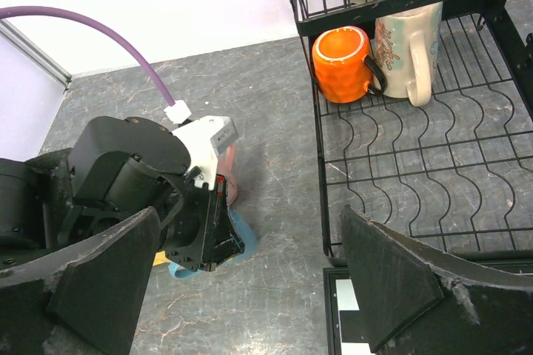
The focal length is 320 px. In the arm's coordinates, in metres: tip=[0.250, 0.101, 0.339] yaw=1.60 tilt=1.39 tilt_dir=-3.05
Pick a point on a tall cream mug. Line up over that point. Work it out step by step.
Tall cream mug: pixel (407, 29)
Where the gripper would land: (332, 298)
Error right in the picture ≈ 0.142 m
Error up in the picture ≈ 0.293 m
Picture right, in the arm's axes = (cos(yaw), sin(yaw)) = (cos(1.60), sin(1.60)) = (-0.029, 1.000)
Picture up, in the arm's axes = (-sin(yaw), cos(yaw)) = (-1.000, -0.029)
Move = error right · picture right + error up · picture up = 0.142 · (-0.029, 1.000) + 0.293 · (-1.000, -0.029) = (-0.297, 0.134) m
New position = tip + move = (0.250, 0.101) + (-0.297, 0.134) = (-0.047, 0.235) m
Distance to move = √((-0.297)² + 0.134²) = 0.326 m
Lined up before the move (within 0.02 m)? 0.326 ≥ 0.02, so no
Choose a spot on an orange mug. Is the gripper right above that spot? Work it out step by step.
Orange mug: pixel (346, 68)
Where the gripper would land: (332, 298)
Error right in the picture ≈ 0.065 m
Error up in the picture ≈ 0.304 m
Picture right, in the arm's axes = (cos(yaw), sin(yaw)) = (cos(1.60), sin(1.60)) = (-0.029, 1.000)
Picture up, in the arm's axes = (-sin(yaw), cos(yaw)) = (-1.000, -0.029)
Move = error right · picture right + error up · picture up = 0.065 · (-0.029, 1.000) + 0.304 · (-1.000, -0.029) = (-0.306, 0.056) m
New position = tip + move = (0.250, 0.101) + (-0.306, 0.056) = (-0.056, 0.157) m
Distance to move = √((-0.306)² + 0.056²) = 0.311 m
Lined up (within 0.02 m)? 0.311 ≥ 0.02, so no
